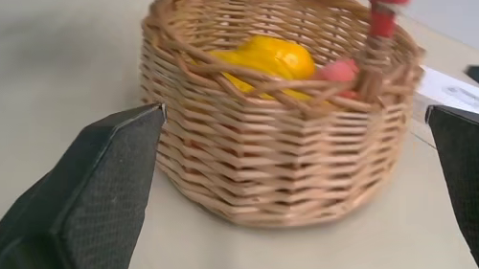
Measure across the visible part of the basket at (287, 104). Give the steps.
Actual size ≈ 16.6 cm
Endpoints: (144, 98), (411, 110)
Size in pixels = sqrt((411 - 144)^2 + (110 - 98)^2) = 267 px
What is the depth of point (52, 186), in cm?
6.0
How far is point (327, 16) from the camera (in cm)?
35.1
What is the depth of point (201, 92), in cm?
19.6
